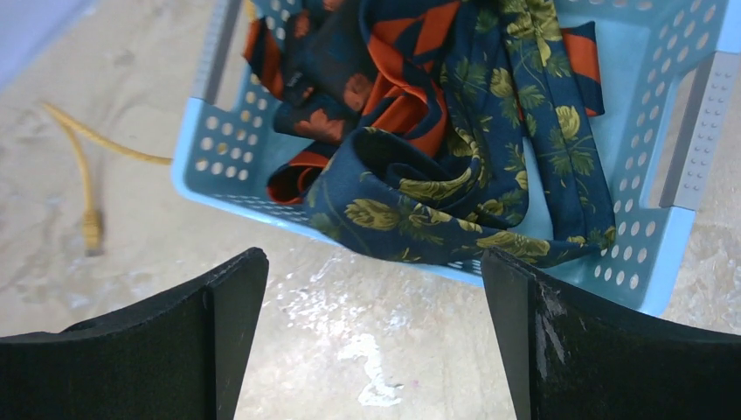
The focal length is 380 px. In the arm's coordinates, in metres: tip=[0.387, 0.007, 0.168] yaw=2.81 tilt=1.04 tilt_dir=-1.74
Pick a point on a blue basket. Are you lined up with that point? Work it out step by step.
Blue basket: pixel (665, 38)
Where the gripper would land, going straight down: (395, 256)
Offset right in the picture ≈ 0.158 m
Offset up in the picture ≈ 0.136 m
Picture right, in the arm's axes = (cos(yaw), sin(yaw)) = (cos(2.81), sin(2.81)) = (-0.946, 0.326)
Picture up, in the arm's axes = (-sin(yaw), cos(yaw)) = (-0.326, -0.946)
Move = offset right · picture right + offset up · picture up = 0.158 · (-0.946, 0.326) + 0.136 · (-0.326, -0.946) = (-0.194, -0.077) m
New position = tip + move = (0.387, 0.007) + (-0.194, -0.077) = (0.193, -0.070) m
Distance to move = √((-0.194)² + (-0.077)²) = 0.209 m
Lined up (within 0.02 m)? 0.209 ≥ 0.02, so no
